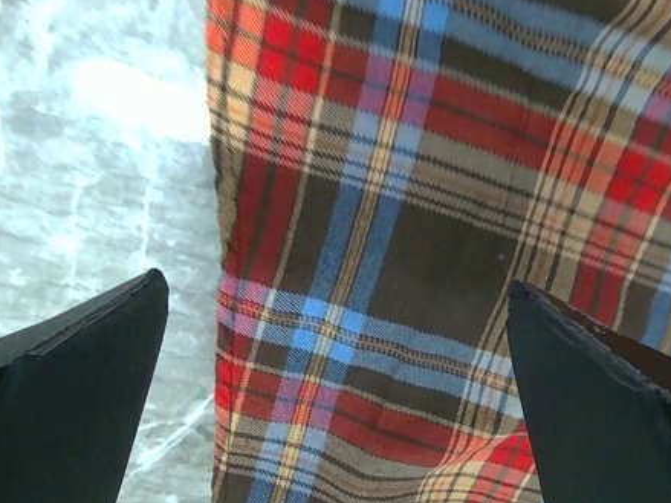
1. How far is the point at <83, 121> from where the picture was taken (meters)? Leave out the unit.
0.182
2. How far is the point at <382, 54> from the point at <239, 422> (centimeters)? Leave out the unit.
14.0
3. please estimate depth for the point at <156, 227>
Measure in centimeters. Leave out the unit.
19.8
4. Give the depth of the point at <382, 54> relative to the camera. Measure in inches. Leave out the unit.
6.5
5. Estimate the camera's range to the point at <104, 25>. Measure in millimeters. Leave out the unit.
169
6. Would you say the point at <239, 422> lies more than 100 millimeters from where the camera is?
yes
